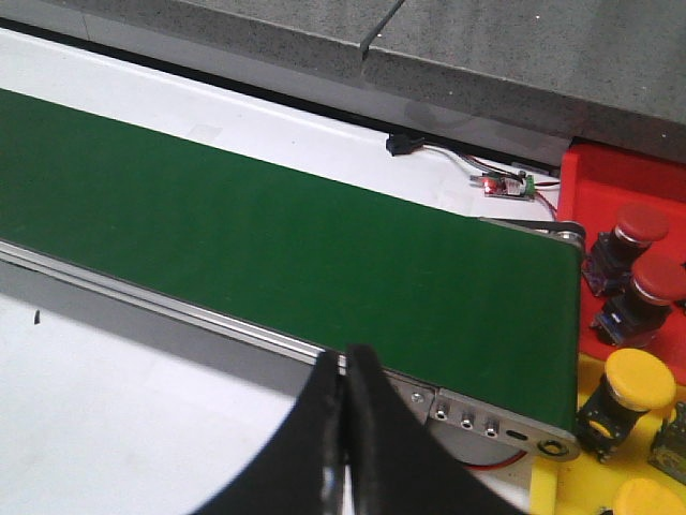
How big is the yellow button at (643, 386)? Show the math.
True span: about 3.5 cm
Edge pixels: (628, 349), (652, 408)
Span in the image = sqrt((652 - 628)^2 + (408 - 349)^2) = 64 px
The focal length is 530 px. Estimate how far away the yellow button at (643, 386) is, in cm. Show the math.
Depth = focal length * true span / span in the image = 530 * 3.5 / 64 = 29.0 cm
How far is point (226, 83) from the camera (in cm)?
63.3
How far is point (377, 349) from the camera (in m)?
0.32
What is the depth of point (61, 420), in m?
0.34
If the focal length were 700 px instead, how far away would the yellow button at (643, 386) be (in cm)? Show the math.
Depth = focal length * true span / span in the image = 700 * 3.5 / 64 = 38.3 cm
